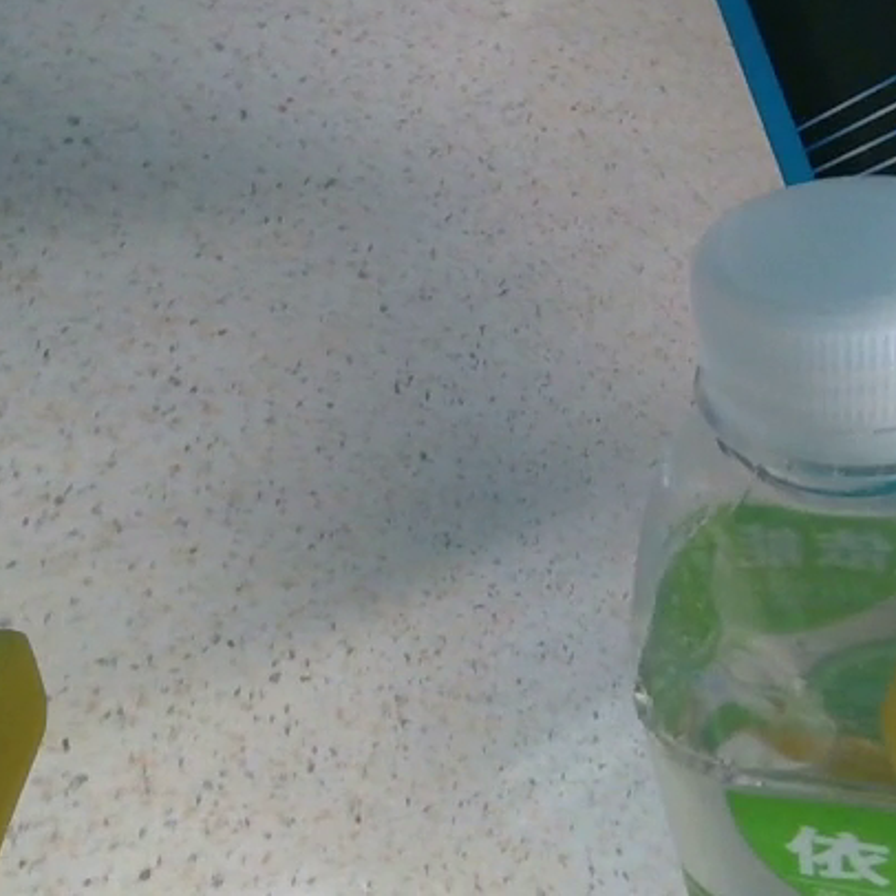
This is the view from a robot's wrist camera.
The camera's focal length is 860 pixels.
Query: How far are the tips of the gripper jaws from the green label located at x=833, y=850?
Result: ~2 inches
